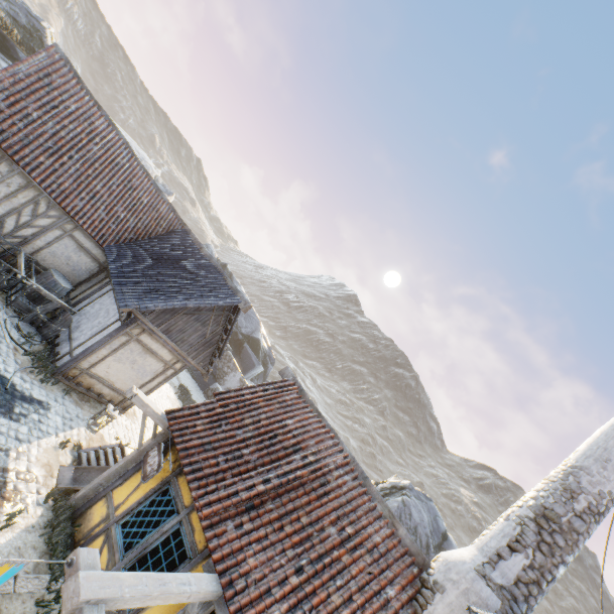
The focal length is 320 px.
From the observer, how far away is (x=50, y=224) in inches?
435

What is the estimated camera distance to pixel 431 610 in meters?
5.69

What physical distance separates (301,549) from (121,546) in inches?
142

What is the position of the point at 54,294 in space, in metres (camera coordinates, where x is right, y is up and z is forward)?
(-8.95, 0.43, 11.34)

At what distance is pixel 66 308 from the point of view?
1099 cm

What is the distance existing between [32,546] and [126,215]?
1119 cm

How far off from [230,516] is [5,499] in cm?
439

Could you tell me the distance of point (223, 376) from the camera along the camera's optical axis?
24.7 metres

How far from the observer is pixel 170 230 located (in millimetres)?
15539

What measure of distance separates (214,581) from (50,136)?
13405mm

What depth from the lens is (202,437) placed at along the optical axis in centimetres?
736

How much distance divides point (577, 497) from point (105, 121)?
18.0 m

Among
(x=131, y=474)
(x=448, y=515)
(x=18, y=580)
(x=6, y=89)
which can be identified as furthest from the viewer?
(x=448, y=515)

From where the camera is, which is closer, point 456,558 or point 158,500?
point 456,558

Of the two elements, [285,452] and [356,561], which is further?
[285,452]

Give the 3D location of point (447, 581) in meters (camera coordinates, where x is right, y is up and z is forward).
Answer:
(2.51, -4.92, 5.88)

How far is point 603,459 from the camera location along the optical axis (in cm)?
647

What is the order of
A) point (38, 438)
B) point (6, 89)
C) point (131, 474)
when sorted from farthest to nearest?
point (6, 89) > point (38, 438) > point (131, 474)

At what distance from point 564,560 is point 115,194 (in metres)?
16.7

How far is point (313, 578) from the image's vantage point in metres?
5.83

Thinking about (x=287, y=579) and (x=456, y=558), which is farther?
(x=456, y=558)

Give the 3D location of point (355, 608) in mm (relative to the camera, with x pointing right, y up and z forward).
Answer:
(821, -5162, 5594)

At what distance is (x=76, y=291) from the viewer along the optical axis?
12590mm
